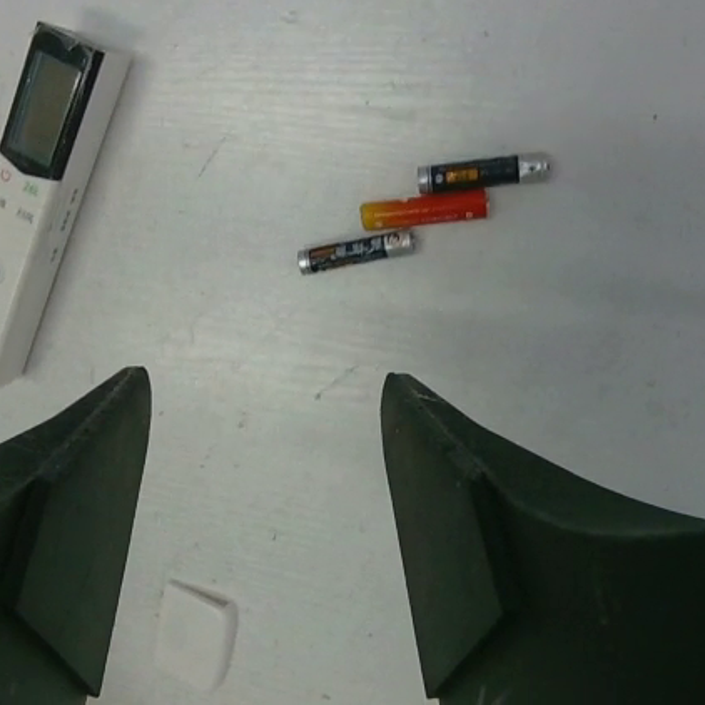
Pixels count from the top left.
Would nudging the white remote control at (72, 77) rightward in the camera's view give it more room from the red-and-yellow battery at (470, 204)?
no
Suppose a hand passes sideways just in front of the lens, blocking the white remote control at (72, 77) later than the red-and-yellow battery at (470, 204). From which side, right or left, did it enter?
right
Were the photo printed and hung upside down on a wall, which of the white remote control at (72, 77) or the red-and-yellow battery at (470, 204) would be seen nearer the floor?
the white remote control
